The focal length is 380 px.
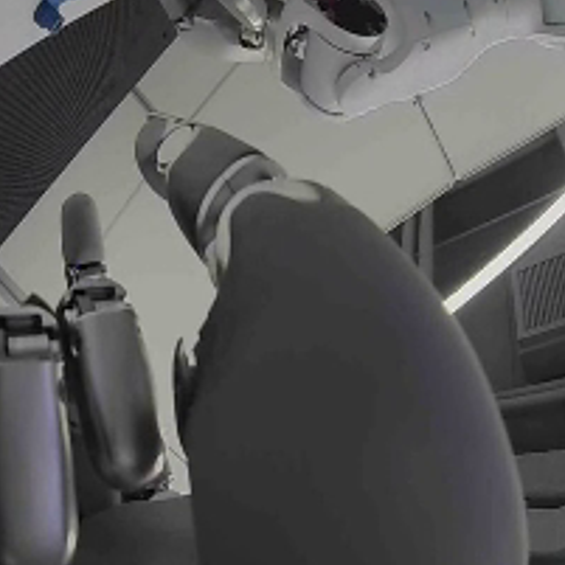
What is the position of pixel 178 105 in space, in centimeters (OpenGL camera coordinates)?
(-38.7, 55.7, -138.7)

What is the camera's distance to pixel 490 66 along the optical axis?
136.7 centimetres

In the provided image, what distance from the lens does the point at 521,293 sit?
93.52 inches

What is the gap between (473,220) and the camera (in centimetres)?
287.3

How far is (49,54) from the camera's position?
13.21 inches

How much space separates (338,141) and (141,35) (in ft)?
3.212

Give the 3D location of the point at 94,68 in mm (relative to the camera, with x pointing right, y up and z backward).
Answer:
(-294, 285, -530)

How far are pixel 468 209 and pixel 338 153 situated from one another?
6.002ft

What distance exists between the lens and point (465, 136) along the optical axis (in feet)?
4.898

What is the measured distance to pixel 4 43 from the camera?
224 mm

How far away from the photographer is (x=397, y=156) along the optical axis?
5.011ft

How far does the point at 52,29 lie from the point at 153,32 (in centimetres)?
55.8

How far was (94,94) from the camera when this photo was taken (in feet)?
2.112

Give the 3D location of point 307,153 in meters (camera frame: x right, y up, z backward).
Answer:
(0.110, 0.409, -1.509)

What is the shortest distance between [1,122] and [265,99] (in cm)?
121.0

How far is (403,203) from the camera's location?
5.248ft

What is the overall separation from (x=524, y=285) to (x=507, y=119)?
1.277m

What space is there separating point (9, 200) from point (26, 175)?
0.052 m
